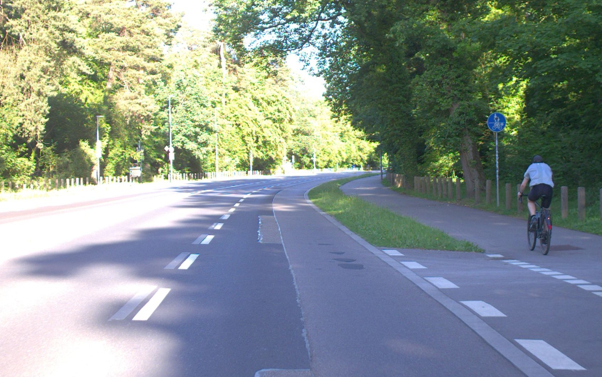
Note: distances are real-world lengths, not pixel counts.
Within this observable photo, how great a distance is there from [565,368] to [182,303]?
212 inches

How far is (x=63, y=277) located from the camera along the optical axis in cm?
1662

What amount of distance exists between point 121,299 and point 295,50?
49568mm

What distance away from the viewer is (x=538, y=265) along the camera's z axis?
1874 cm

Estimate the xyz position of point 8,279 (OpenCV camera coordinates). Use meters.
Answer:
(-3.91, 1.21, 16.33)

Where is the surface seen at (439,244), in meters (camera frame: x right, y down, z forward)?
(2.60, 1.04, 22.96)

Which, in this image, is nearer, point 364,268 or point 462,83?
point 364,268

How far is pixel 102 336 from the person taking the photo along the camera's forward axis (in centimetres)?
1090

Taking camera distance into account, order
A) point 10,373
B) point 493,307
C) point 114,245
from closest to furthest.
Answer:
point 10,373, point 493,307, point 114,245

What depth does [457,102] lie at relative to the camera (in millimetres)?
42653

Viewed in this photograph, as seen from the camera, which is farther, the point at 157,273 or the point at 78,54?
the point at 78,54

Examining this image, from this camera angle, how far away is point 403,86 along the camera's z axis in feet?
195

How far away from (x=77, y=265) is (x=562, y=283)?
743cm

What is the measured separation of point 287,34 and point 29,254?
1645 inches

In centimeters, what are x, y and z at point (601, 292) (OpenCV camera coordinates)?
(356, 122, 1455)

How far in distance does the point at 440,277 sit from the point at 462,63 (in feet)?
86.6

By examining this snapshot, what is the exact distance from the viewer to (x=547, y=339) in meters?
10.8

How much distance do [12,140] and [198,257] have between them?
159 ft

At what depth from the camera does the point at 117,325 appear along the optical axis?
11717mm

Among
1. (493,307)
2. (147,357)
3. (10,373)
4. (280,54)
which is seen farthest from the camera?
(280,54)

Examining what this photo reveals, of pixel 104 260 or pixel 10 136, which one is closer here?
pixel 104 260

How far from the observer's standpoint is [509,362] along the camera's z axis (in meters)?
9.61

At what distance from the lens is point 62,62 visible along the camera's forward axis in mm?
68676
